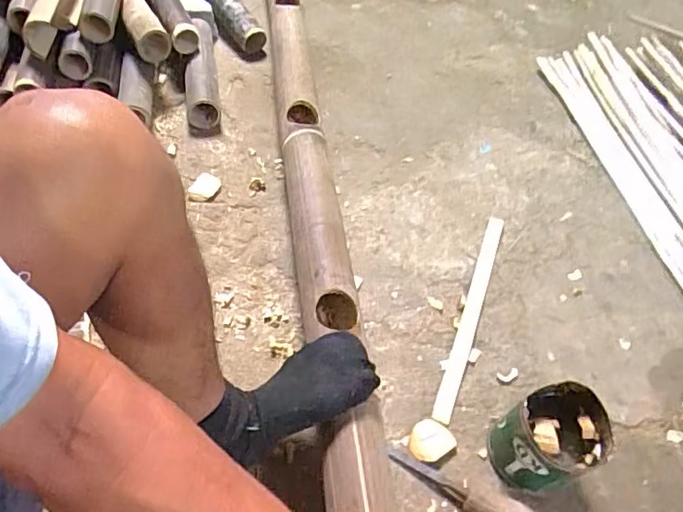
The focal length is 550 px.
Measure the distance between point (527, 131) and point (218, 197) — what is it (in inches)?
24.71

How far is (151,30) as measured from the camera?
98.7 centimetres

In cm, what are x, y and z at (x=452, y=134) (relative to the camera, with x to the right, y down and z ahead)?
(21.1, -24.0, 112.5)

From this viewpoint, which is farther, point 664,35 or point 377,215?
point 664,35

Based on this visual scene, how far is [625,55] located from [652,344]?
71.7 cm

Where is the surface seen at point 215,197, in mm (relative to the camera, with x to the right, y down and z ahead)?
(-222, -103, 935)

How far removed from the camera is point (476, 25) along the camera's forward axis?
1.381m

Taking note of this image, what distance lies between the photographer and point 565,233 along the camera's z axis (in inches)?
39.03

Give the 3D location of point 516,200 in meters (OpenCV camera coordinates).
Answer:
(0.302, -0.098, 1.027)

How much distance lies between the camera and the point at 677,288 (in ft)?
3.098

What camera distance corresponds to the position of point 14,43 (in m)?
0.916

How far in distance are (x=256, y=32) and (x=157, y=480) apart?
3.601 ft

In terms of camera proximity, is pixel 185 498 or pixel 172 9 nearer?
pixel 185 498

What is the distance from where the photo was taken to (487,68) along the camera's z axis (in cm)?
126.2

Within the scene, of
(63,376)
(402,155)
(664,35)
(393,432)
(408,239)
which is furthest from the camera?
(664,35)

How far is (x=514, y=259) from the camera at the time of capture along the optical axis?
3.088ft

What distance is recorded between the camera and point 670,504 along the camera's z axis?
726 millimetres

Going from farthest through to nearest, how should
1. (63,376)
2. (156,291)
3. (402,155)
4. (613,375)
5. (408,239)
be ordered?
(402,155) > (408,239) > (613,375) > (156,291) > (63,376)

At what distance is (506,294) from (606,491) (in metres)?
0.292

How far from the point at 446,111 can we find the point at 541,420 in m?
0.691

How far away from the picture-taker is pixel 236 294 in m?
0.820

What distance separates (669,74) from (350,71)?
2.188 feet

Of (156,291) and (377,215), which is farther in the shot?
(377,215)
